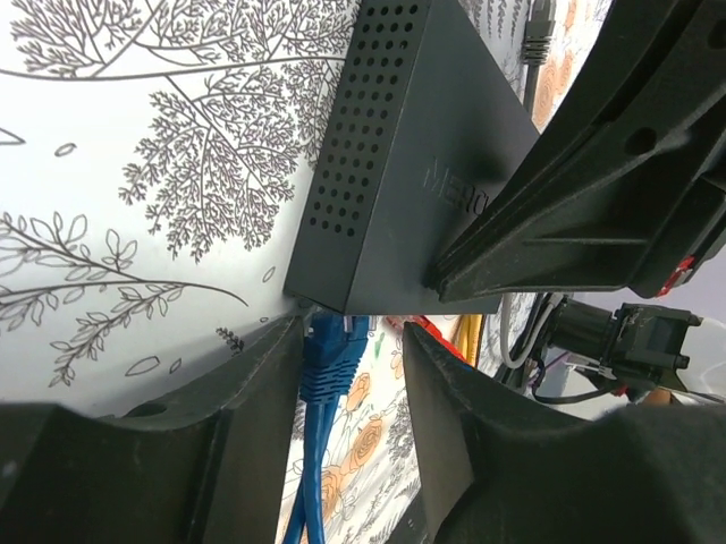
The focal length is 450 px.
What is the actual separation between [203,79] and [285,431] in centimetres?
8.7

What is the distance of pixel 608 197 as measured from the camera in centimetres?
15.9

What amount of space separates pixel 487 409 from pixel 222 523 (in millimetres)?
46

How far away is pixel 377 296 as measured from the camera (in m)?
0.143

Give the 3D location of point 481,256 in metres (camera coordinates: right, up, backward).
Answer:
(0.045, 0.007, -0.156)

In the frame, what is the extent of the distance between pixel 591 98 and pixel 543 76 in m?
0.156

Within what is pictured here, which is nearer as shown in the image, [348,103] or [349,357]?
[348,103]

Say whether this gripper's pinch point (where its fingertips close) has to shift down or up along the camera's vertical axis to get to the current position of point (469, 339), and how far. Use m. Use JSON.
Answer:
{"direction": "down", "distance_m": 0.022}

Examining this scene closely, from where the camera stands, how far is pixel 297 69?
122mm

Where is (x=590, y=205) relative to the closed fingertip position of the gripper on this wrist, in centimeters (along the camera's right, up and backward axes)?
(8.6, 4.3, -0.9)

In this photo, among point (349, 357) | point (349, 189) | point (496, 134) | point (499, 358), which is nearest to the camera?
point (349, 189)

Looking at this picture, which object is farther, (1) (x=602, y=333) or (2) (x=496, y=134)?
(1) (x=602, y=333)

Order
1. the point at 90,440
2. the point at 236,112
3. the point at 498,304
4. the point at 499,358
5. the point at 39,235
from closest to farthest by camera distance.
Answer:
the point at 90,440 < the point at 39,235 < the point at 236,112 < the point at 498,304 < the point at 499,358

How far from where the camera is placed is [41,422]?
0.032 metres

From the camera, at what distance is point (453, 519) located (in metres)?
0.071

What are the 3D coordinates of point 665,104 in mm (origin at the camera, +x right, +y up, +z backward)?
(94, 52, -132)

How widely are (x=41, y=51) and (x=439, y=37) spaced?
100mm

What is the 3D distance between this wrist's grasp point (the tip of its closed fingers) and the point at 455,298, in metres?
0.043

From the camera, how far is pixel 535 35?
0.236m

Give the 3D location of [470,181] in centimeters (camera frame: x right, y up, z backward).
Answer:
(4.6, 3.7, -17.5)

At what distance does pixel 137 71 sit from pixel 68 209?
0.031 metres

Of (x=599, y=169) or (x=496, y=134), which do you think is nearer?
(x=599, y=169)

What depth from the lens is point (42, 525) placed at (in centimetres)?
3.2

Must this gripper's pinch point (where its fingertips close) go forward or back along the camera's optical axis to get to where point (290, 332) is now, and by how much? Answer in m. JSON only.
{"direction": "back", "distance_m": 0.019}

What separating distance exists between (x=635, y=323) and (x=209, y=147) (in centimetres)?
50.3

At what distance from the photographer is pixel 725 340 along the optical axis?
416mm

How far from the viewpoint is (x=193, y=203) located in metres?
0.108
